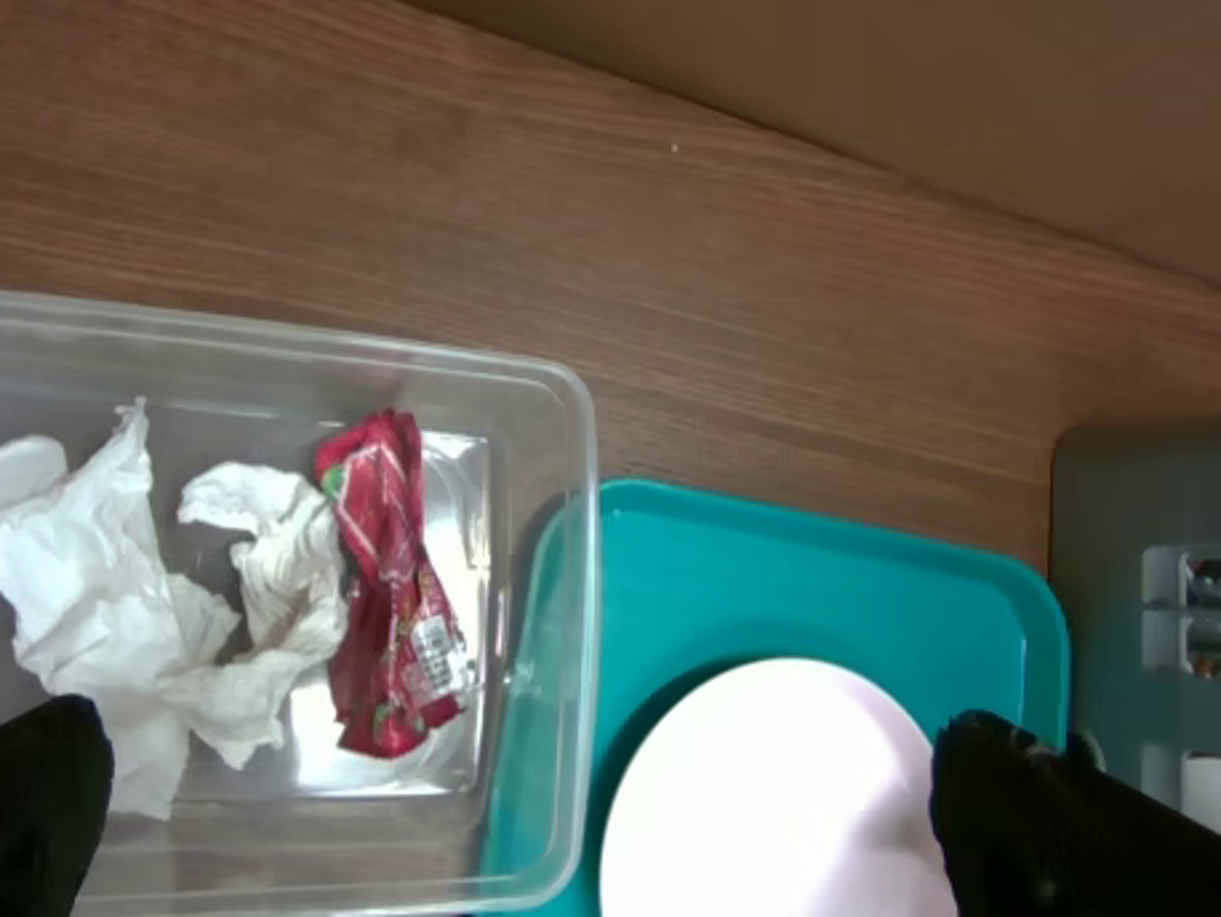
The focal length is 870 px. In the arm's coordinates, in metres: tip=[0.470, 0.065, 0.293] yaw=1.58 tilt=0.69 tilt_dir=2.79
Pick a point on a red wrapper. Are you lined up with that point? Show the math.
Red wrapper: pixel (385, 585)
Where the gripper would land if lowered vertically: (337, 635)
Offset right in the picture: about 0.018 m
Offset up in the picture: about 0.020 m
Picture right, in the arm's axes = (cos(yaw), sin(yaw)) = (cos(1.58), sin(1.58)) = (-0.009, 1.000)
Picture up, in the arm's axes = (-sin(yaw), cos(yaw)) = (-1.000, -0.009)
Move = offset right * picture right + offset up * picture up = 0.018 * (-0.009, 1.000) + 0.020 * (-1.000, -0.009) = (-0.020, 0.018) m
Goal = tip + move = (0.470, 0.065) + (-0.020, 0.018) = (0.450, 0.083) m
Distance to move = sqrt((-0.020)^2 + 0.018^2) = 0.027 m
Lined up (within 0.02 m)? 0.027 >= 0.02, so no
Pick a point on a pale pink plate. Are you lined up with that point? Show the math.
Pale pink plate: pixel (763, 798)
Where the gripper would land if lowered vertically: (337, 635)
Offset right in the picture: about 0.207 m
Offset up in the picture: about -0.078 m
Picture right, in the arm's axes = (cos(yaw), sin(yaw)) = (cos(1.58), sin(1.58)) = (-0.009, 1.000)
Picture up, in the arm's axes = (-sin(yaw), cos(yaw)) = (-1.000, -0.009)
Move = offset right * picture right + offset up * picture up = 0.207 * (-0.009, 1.000) + (-0.078) * (-1.000, -0.009) = (0.076, 0.208) m
Goal = tip + move = (0.470, 0.065) + (0.076, 0.208) = (0.546, 0.273) m
Distance to move = sqrt(0.076^2 + 0.208^2) = 0.221 m
Lined up (within 0.02 m)? 0.221 >= 0.02, so no
